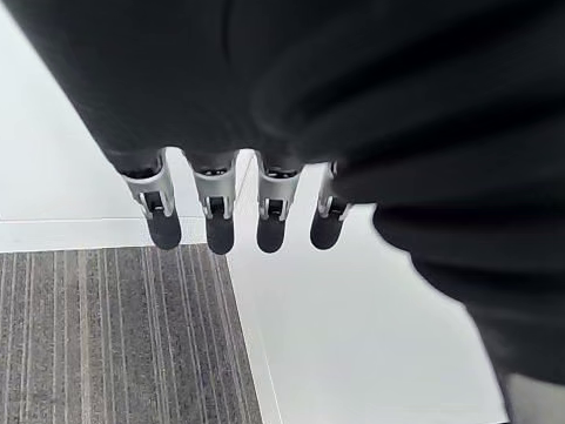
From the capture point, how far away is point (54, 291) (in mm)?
570

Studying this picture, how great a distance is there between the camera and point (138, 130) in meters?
0.082

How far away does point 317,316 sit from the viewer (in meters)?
0.398

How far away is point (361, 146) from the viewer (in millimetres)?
72

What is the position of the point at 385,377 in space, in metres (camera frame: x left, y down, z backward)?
(-0.086, 0.138, -0.292)

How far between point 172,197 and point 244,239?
1.630 ft

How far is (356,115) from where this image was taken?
6.6cm

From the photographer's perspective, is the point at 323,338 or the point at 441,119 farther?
the point at 323,338

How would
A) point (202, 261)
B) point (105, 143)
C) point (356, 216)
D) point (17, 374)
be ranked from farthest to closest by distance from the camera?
point (202, 261), point (17, 374), point (356, 216), point (105, 143)

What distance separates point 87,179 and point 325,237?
48.2cm

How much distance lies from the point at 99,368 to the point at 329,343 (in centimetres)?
38.5

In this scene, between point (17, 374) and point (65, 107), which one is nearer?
point (65, 107)

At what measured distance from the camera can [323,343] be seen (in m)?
0.388

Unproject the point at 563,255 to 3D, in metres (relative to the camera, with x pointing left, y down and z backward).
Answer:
(-0.043, 0.007, -0.057)

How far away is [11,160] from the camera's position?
1.464 feet

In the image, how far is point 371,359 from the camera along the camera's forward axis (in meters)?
0.308

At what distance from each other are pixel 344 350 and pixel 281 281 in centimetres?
16.2
